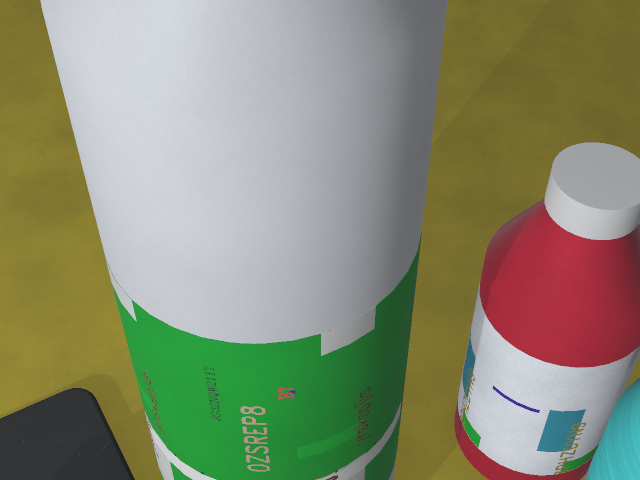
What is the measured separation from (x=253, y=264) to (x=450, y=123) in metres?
0.336

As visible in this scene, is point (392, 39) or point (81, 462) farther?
point (81, 462)

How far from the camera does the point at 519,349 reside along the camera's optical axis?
312mm

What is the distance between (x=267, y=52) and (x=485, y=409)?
215 millimetres

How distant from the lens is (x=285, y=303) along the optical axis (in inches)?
8.62

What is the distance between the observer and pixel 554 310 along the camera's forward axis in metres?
0.296

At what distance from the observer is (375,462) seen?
30.3cm

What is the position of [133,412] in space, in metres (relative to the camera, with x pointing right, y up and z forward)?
(-0.079, -0.073, 0.397)

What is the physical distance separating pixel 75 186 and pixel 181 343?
276 mm

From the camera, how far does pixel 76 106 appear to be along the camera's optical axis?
19.8 cm

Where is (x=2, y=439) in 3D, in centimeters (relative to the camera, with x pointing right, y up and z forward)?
(-12.8, -8.1, 37.9)

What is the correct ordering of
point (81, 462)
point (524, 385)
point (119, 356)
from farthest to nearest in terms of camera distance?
1. point (119, 356)
2. point (81, 462)
3. point (524, 385)

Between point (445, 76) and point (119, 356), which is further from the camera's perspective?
point (445, 76)

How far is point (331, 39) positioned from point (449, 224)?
0.306 m

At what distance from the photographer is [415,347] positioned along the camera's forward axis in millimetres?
419

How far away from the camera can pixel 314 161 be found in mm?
189

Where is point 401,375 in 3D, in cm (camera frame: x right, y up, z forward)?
(2.5, -4.2, 28.8)

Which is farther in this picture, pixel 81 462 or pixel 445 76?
pixel 445 76

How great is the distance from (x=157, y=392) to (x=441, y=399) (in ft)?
0.550

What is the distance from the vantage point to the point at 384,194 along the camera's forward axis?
209mm

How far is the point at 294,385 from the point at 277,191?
7.1 centimetres

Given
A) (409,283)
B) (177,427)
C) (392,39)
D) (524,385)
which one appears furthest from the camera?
(524,385)

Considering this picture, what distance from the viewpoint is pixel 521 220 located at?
0.311 m
